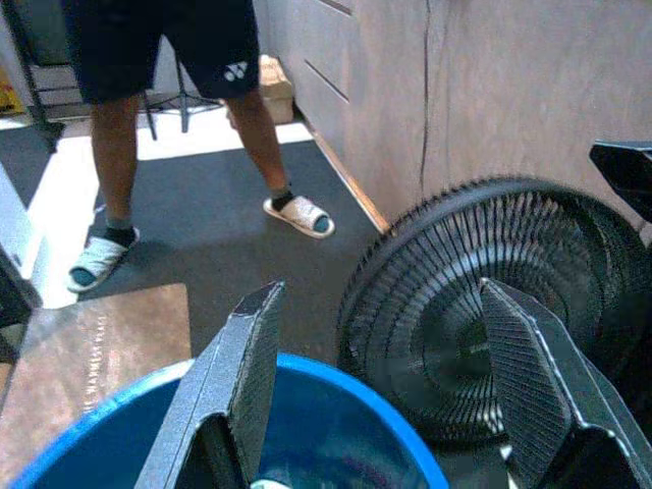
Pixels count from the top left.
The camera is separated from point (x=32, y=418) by 0.840 meters.
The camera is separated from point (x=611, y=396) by 0.070 meters.
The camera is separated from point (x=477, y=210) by 0.362 meters.
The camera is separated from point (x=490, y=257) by 0.379 meters.
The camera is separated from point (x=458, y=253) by 0.376 meters.
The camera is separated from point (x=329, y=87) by 1.471 meters.
